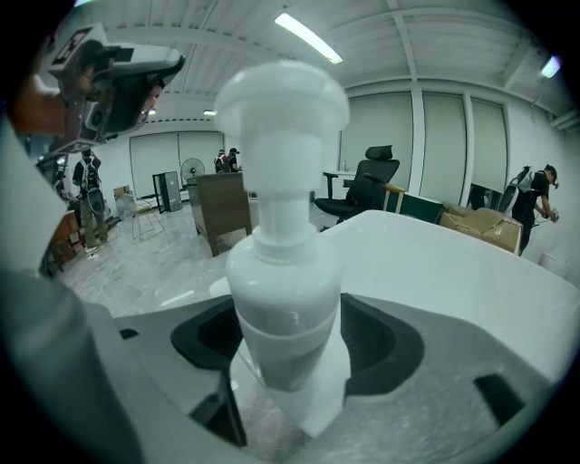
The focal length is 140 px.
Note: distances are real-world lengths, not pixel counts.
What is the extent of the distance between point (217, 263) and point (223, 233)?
1.009 feet

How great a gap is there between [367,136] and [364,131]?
0.407ft

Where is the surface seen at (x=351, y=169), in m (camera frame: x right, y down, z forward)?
(1.385, -1.359, 2.859)

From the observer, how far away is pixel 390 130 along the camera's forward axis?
6.656ft

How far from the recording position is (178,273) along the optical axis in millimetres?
991

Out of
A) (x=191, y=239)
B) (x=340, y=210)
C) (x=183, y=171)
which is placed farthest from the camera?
(x=183, y=171)

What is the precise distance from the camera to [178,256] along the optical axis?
1.231 metres

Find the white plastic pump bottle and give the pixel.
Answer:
(285, 299)

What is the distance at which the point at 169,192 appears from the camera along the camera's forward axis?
2.929 m

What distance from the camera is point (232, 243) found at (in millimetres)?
1497

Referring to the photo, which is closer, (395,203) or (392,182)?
(395,203)

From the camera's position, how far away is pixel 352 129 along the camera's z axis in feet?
8.255

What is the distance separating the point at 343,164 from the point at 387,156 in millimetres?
1804

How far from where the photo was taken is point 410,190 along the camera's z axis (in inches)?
80.82

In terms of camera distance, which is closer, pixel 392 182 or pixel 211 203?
pixel 211 203

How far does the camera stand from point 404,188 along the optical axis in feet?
7.155

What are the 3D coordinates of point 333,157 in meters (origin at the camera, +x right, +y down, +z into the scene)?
(1.003, -1.712, 2.971)

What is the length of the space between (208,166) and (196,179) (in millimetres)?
5058
